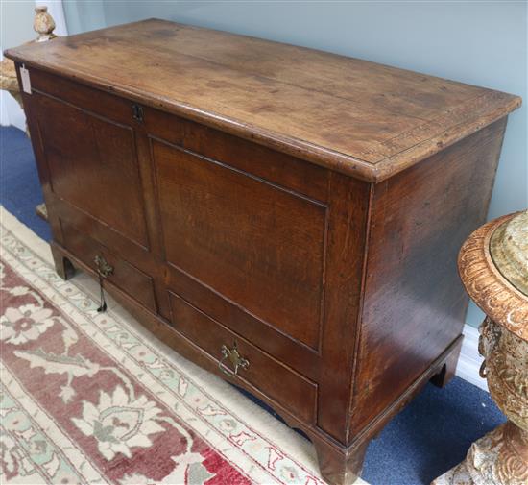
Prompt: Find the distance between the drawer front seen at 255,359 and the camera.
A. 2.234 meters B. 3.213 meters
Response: A. 2.234 meters

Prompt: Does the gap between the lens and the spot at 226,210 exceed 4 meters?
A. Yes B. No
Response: B. No

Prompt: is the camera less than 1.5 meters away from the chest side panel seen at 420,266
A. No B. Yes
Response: A. No

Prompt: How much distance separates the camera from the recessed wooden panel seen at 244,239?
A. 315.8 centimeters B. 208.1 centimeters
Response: B. 208.1 centimeters

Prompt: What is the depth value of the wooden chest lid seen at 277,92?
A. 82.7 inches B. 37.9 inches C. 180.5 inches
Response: A. 82.7 inches

